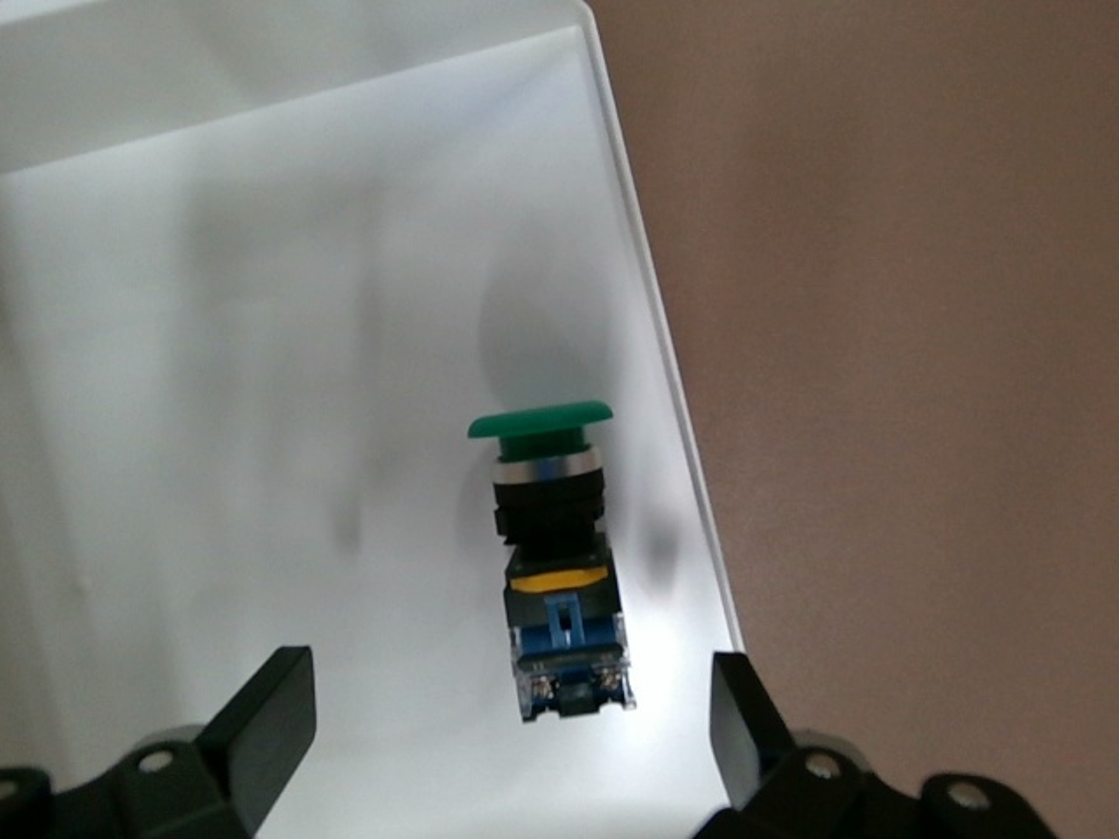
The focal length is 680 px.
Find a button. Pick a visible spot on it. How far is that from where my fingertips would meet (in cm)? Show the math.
Where the fingertips would meet: at (519, 668), depth ≈ 16.4 cm
Button: at (551, 560), depth ≈ 16.8 cm
Forward = object depth − fingertip depth = 16.8 − 16.4 = 0.4 cm
Right of the fingertips ≈ 0.8 cm
Down from the fingertips ≈ -2.6 cm
Total distance = √(forward² + right² + down²) = √(0.4² + 0.8² + (-2.6)²) = 2.7 cm
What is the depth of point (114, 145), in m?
0.204
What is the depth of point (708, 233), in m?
0.213
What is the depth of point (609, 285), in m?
0.203
